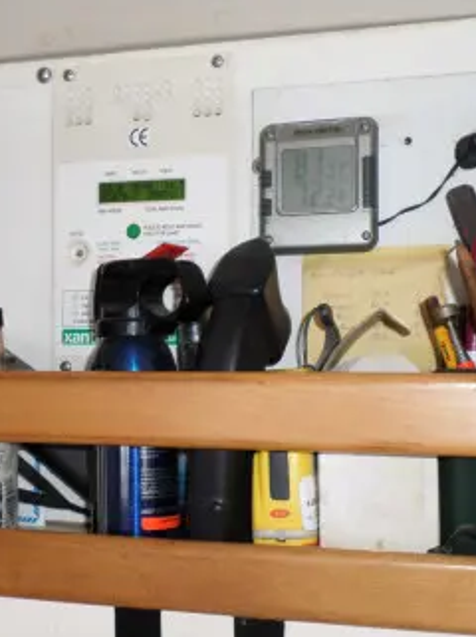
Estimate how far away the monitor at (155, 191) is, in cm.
61.2
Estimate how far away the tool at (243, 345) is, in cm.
53.5
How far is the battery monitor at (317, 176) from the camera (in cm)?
57.0
